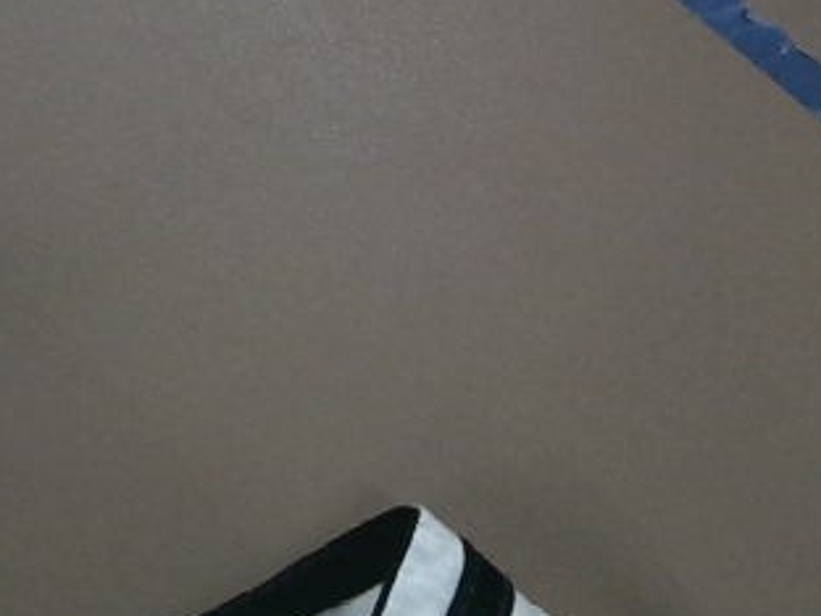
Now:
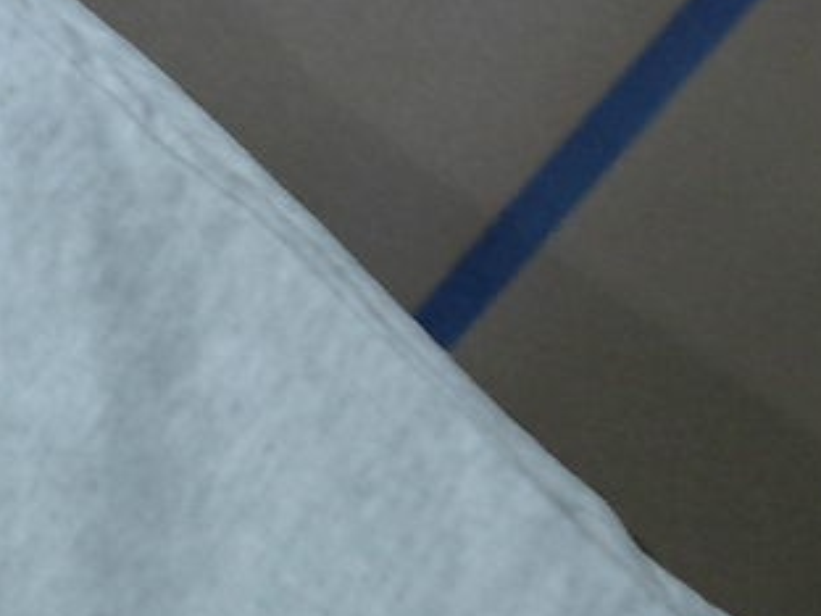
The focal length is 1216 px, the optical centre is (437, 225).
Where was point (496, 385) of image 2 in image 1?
out of view
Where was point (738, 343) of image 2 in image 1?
out of view
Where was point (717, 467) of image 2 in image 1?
out of view
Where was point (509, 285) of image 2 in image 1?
out of view
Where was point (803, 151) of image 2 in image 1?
out of view
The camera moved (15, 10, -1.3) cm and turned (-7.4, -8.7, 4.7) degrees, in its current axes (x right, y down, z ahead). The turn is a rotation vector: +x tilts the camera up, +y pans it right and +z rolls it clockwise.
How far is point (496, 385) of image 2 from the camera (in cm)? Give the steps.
Same point in image 1: out of view, so can't triangulate
Depth ~ 22.4 cm
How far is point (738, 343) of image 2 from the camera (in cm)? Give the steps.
Same point in image 1: out of view, so can't triangulate
Depth ~ 21.5 cm
